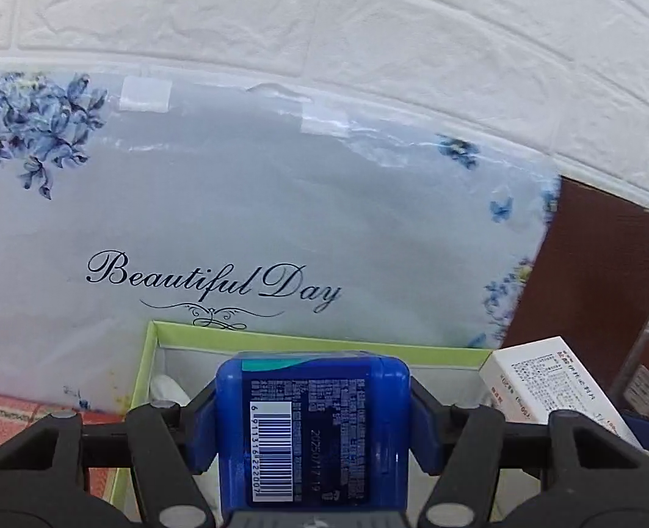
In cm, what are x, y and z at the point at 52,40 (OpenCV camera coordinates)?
(-17.1, -14.3, 22.4)

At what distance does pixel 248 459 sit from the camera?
112mm

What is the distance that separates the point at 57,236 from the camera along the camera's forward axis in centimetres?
25.7

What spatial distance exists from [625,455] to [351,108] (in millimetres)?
251

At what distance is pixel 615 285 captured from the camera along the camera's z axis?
1.219 feet

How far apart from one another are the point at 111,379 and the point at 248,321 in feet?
0.404

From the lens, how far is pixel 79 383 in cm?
31.6

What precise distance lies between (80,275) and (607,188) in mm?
431

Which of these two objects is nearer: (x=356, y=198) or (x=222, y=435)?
(x=222, y=435)

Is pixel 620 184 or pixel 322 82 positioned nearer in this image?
pixel 322 82

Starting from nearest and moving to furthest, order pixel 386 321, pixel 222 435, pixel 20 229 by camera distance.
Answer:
pixel 222 435
pixel 20 229
pixel 386 321

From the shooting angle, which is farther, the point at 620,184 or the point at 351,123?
the point at 620,184

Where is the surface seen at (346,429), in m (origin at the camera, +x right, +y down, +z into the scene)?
(0.006, 0.044, 0.115)

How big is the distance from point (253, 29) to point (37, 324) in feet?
0.834

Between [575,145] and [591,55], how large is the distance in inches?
3.05

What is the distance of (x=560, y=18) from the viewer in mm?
272

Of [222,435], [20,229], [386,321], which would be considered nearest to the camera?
[222,435]

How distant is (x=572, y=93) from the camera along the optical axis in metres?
0.302

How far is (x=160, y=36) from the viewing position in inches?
9.45

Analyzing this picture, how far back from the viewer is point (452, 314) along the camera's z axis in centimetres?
34.3

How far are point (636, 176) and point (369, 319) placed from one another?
0.951 feet

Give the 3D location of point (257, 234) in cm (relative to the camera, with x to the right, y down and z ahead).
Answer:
(-4.3, -1.8, 28.5)

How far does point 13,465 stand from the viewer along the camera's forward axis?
0.222 ft
